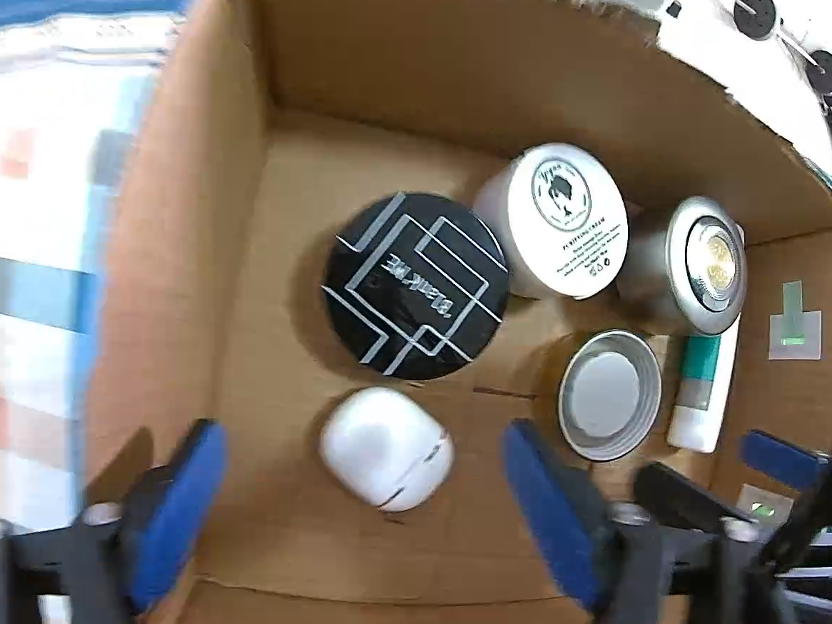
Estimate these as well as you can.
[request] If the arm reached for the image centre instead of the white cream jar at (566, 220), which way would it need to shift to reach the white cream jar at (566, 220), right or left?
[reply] Right.
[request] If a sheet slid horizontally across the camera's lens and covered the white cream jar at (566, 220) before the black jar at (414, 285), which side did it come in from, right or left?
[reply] Right.
